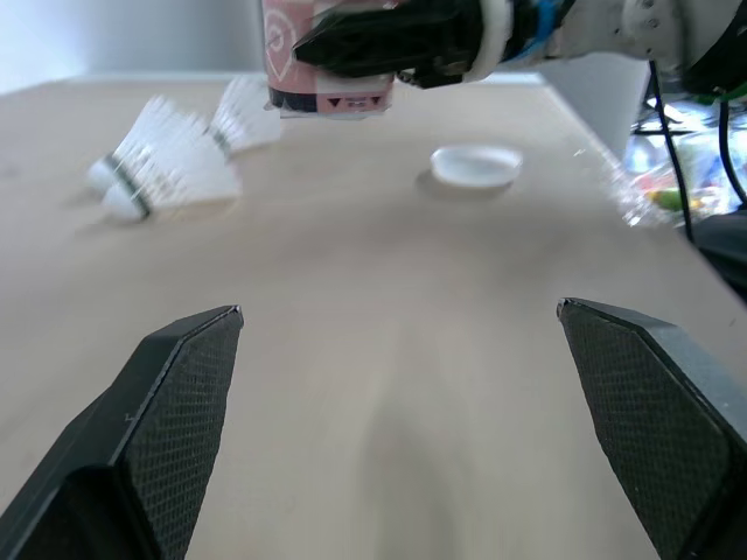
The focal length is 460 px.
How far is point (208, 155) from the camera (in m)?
0.313
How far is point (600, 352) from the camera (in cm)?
8.5
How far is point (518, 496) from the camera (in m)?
0.136
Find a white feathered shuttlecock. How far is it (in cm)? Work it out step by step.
Pixel: (167, 163)
Edge pixels: (104, 200), (211, 138)
Size in the image = √((211 - 104)² + (200 - 138)²) = 124 px
Real size ≈ 8.0 cm
Depth = focal length × real size / size in the image = 460 × 8.0 / 124 = 29.7 cm
